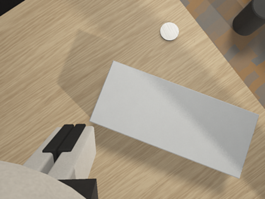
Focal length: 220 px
How far must the arm move sideways so the gripper is aligned with the cylinder? Use centimeters. 15.9 to the right
Which direction, left or right, aligns the end effector with the coin? right
The box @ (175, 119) sits on which side of the fingers, left or right? right
find the forward offset of the box from the fingertips along the approach axis
Use centimeters. Leave out the unit. 8.0
What vertical correction in the tool frame aligns the tool tip with the coin? Use centimeters. 7.3 up
